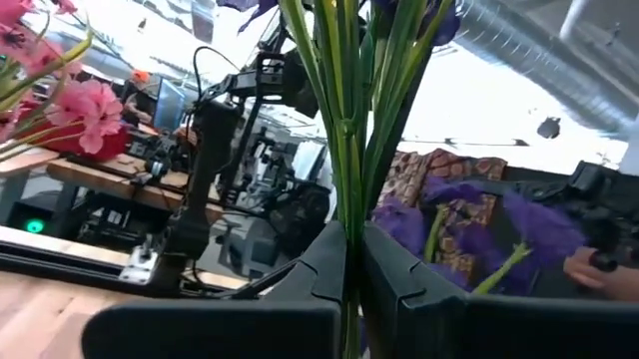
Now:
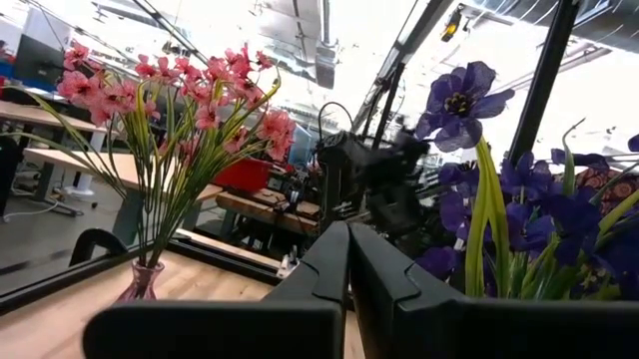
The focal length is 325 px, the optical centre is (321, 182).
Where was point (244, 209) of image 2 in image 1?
[89, 182]
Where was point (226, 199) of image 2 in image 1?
[62, 169]
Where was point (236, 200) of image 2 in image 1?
[77, 171]
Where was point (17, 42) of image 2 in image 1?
out of view
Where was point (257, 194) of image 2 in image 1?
[109, 163]
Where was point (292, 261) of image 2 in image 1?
[144, 255]
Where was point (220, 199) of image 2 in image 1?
[53, 169]
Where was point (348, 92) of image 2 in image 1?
[229, 51]
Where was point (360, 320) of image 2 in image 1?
on the gripper
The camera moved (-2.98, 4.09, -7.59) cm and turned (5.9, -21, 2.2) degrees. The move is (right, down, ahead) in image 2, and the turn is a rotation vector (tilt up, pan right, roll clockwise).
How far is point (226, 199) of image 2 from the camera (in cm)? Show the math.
Match in image 1: (62, 169)
Lens distortion: small
Without the rotation = (62, 169) rotated by (-5.9, 21, -2.2) degrees = (218, 208)
Parallax in y = 208 - 199 = 9 px, too small to triangulate
Depth by eye ~ 181.9 cm
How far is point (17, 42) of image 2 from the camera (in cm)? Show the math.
Match in image 1: out of view, so can't triangulate
Depth by eye ~ 334.3 cm
